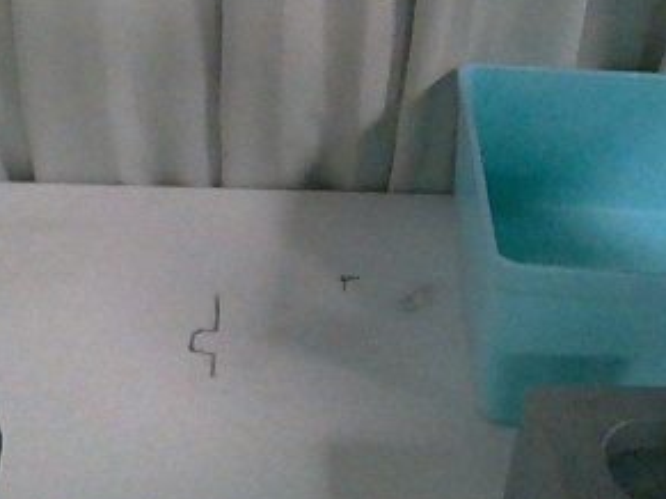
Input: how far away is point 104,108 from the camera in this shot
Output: 0.608 m
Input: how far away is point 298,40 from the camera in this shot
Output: 0.577 m
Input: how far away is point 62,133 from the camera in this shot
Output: 0.618 m
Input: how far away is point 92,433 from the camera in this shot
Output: 0.453 m
